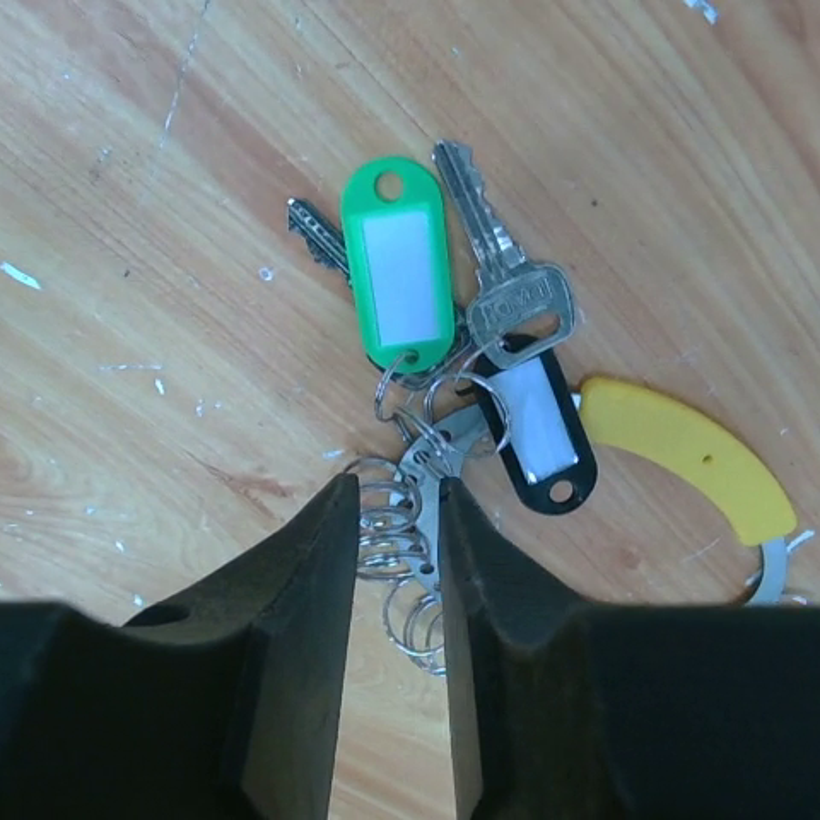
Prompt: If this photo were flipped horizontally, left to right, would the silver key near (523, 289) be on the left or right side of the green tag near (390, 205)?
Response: left

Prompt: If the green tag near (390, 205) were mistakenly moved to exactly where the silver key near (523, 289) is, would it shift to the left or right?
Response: right

